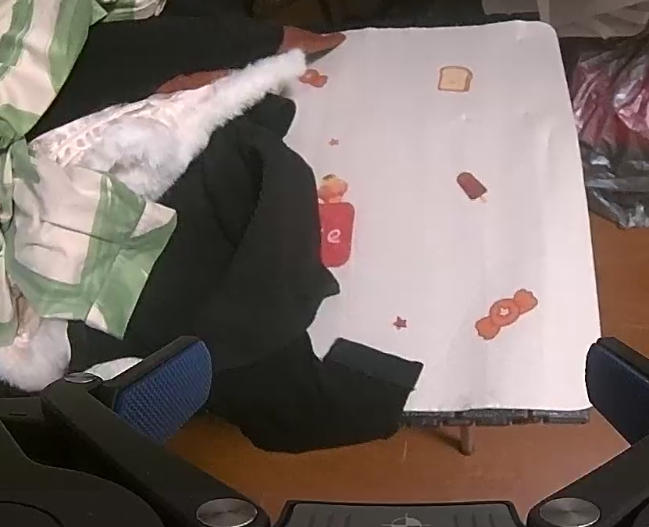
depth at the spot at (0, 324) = 53.6 centimetres
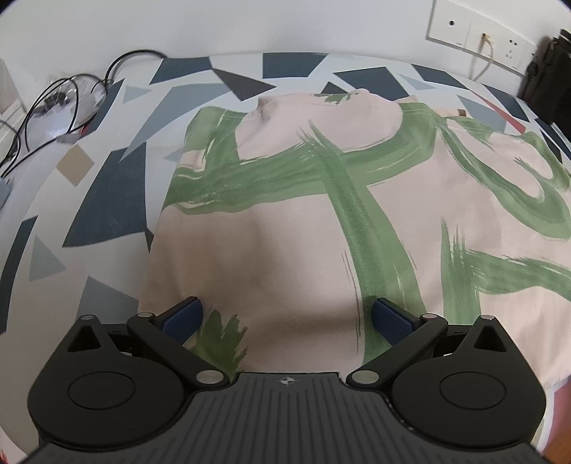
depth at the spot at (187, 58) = 37.1 centimetres
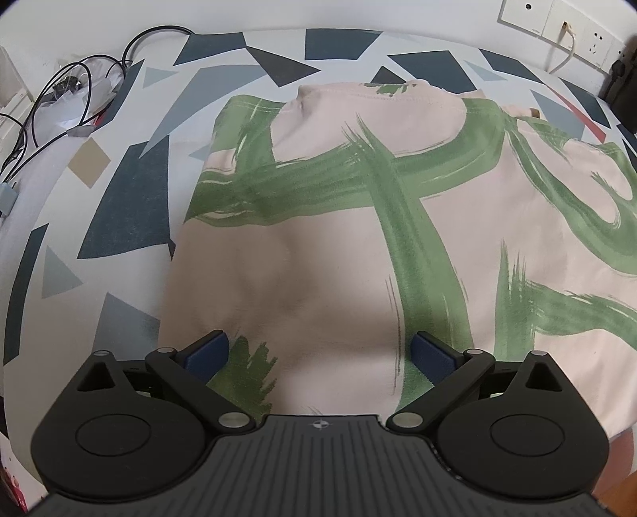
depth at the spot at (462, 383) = 7.3 centimetres
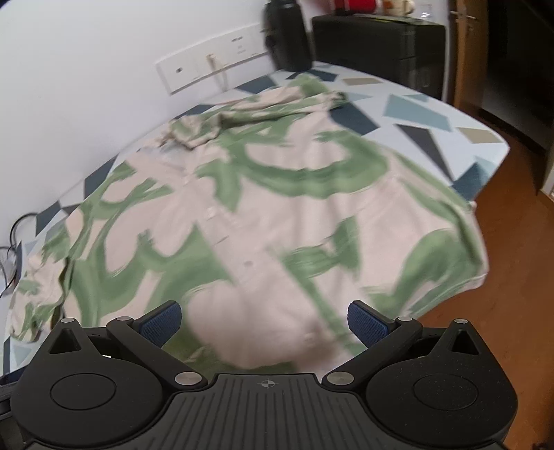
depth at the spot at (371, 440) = 3.5 centimetres
